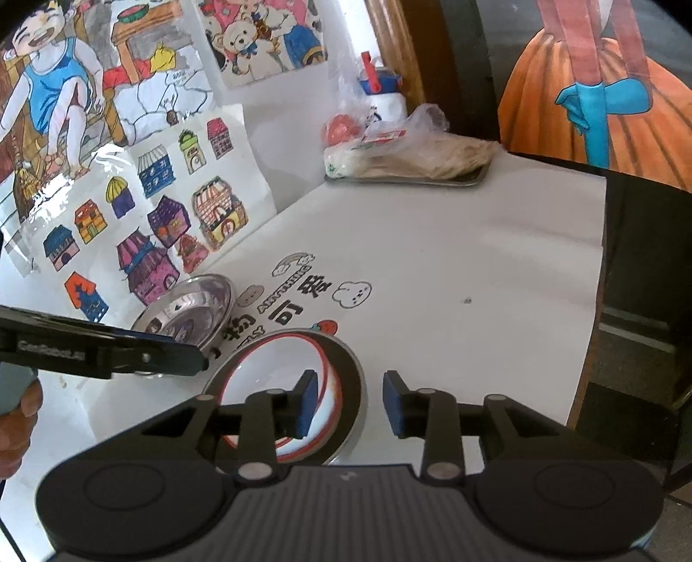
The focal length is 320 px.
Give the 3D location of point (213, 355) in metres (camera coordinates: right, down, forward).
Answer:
(-0.148, 0.060, 0.326)

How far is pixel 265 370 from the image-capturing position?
0.710 ft

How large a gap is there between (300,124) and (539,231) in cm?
45.0

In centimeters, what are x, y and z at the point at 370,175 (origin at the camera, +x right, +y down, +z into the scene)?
(3.7, -21.9, 53.3)

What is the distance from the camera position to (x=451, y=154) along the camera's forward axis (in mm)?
447

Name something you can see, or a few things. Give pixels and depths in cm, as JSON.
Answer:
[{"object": "paper cover", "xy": [498, 268], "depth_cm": 31.0}]

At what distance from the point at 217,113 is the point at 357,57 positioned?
341 mm

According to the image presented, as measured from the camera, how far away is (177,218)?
1.347 feet

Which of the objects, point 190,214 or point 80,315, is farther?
point 190,214

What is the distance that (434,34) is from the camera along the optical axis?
53.4cm

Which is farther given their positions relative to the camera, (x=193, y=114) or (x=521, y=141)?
(x=521, y=141)

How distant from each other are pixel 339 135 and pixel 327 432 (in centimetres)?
53.2

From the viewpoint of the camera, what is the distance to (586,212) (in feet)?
1.104

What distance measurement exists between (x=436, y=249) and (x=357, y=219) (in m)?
0.144

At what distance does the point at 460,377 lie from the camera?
0.236 meters

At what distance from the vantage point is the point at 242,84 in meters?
0.413

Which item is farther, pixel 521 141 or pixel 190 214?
pixel 521 141

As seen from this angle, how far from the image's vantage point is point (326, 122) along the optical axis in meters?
0.562
